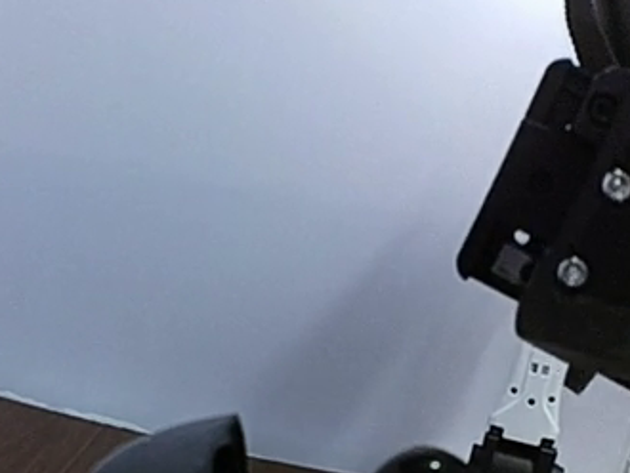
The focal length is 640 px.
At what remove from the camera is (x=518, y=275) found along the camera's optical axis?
6.21 inches

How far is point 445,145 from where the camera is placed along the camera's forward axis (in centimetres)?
73.8

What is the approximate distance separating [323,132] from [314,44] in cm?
10.7

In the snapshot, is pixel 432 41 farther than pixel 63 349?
No

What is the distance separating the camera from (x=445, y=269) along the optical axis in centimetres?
75.0

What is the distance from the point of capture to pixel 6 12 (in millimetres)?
772

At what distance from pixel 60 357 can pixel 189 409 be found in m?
0.19

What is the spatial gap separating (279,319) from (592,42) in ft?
1.99

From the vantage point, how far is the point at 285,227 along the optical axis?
0.76 meters

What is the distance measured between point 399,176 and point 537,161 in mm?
600

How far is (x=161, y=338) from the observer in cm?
78.8

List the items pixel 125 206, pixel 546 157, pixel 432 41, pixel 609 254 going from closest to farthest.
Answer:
pixel 609 254 < pixel 546 157 < pixel 432 41 < pixel 125 206

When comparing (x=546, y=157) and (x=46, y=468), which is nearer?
(x=546, y=157)

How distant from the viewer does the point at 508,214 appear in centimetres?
15.5

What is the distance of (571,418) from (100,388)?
0.62 metres

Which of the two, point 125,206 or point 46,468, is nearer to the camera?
point 46,468

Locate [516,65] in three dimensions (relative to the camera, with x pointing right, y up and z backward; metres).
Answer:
(0.238, 0.206, -0.722)

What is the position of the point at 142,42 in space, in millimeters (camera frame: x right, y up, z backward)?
(-214, 244, -760)

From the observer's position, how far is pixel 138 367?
794 mm

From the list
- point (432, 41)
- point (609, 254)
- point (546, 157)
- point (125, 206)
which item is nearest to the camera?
point (609, 254)

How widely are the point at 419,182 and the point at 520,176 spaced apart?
599 mm

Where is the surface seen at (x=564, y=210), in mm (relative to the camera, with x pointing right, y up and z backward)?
(61, 7, -149)

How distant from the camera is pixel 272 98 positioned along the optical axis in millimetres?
752
